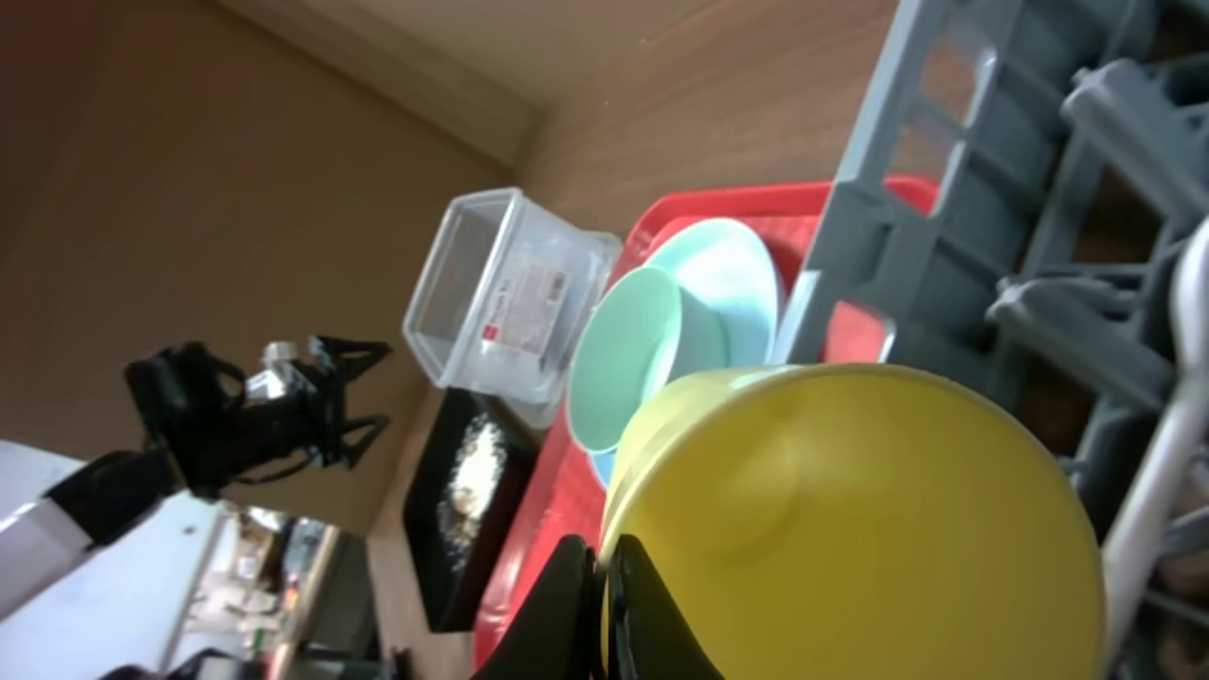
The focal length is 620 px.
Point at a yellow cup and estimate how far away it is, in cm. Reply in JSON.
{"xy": [851, 510], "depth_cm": 12.3}
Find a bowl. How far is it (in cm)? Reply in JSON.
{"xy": [652, 339], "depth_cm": 42.1}
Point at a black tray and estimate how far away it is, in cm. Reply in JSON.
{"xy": [463, 594], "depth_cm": 50.3}
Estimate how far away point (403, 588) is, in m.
0.767
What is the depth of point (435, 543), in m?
0.682
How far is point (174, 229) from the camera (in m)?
0.897
